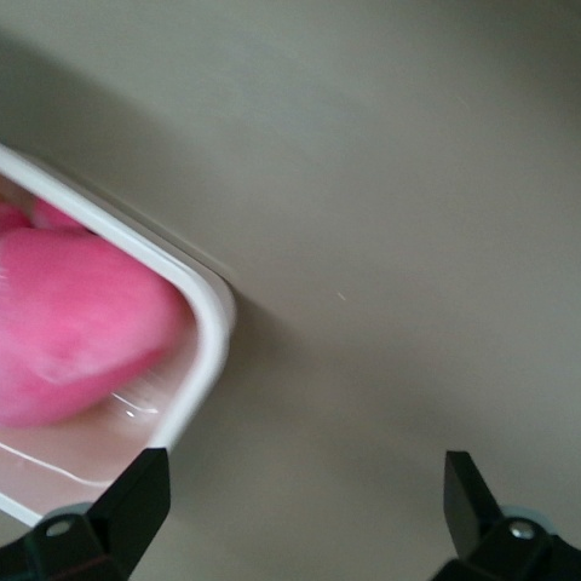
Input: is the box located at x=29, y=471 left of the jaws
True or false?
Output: True.
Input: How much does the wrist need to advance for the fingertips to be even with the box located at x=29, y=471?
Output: About 22.8 cm along the axis.
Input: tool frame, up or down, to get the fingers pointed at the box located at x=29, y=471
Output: It's down in the gripper's frame.
